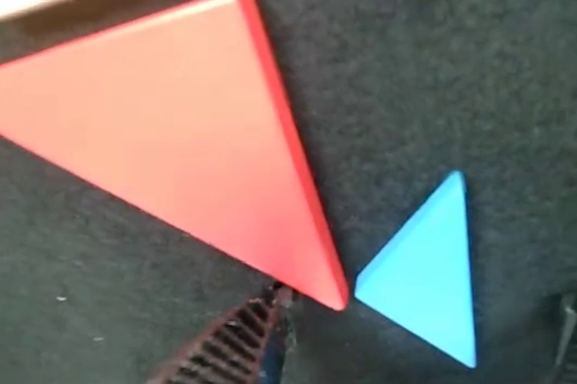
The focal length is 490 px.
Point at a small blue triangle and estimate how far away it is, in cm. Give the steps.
Location: (424, 276)
Opposite edges: (357, 276), (470, 268)
Apparent size = sqrt((470 - 357)^2 + (276 - 268)^2) = 113 px
True size ≈ 2.8 cm
Distance = focal length * true size / apparent size = 490 * 2.8 / 113 = 12.1 cm
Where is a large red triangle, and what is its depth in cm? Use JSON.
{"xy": [175, 129], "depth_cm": 10.6}
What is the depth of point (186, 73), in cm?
10.0
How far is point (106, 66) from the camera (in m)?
0.10
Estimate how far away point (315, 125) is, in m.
0.11
